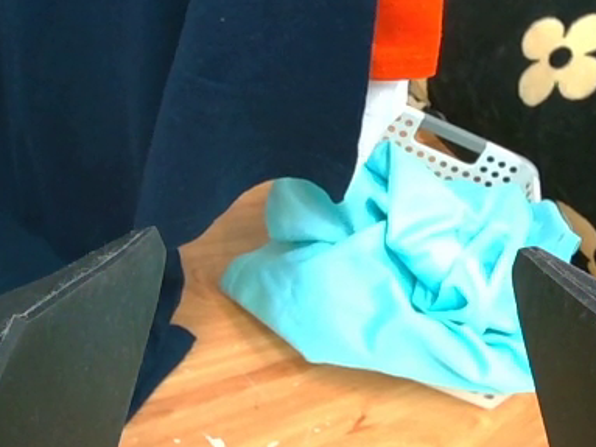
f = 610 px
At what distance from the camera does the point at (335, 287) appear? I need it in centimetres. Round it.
It's 46 cm away.
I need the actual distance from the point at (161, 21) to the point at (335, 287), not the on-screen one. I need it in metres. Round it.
My estimate is 0.25 m.
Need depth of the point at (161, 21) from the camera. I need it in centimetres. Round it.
29 cm from the camera.
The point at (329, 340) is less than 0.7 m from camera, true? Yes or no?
Yes.
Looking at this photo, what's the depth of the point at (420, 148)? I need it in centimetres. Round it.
69 cm, roughly.
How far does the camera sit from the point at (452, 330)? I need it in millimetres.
462 mm from the camera.
